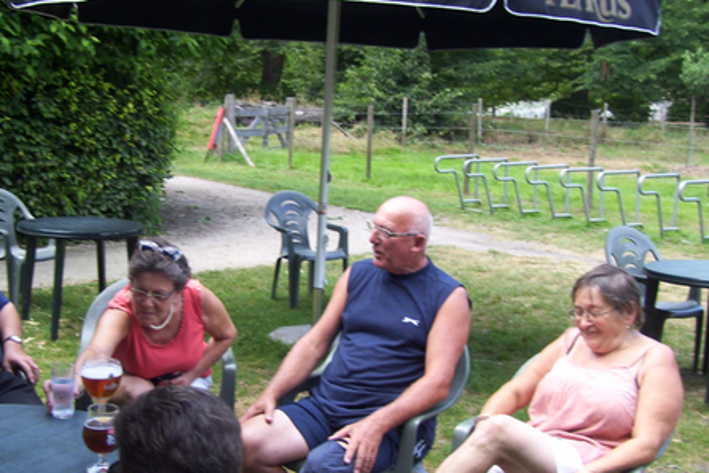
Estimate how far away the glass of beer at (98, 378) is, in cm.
241.0
